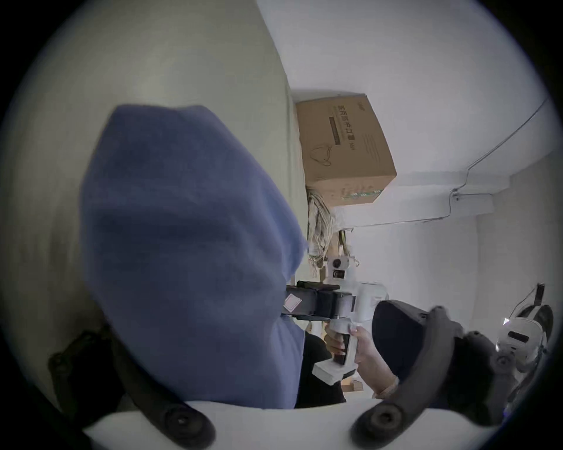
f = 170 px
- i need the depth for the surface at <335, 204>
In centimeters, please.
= 120.4
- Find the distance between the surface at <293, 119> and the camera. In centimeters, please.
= 60.9
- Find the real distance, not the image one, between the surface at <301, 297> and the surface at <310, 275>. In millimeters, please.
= 452
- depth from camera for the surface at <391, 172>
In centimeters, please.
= 70.7
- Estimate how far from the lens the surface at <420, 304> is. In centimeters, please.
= 266.5
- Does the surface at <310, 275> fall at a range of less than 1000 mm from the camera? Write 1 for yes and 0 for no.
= 1
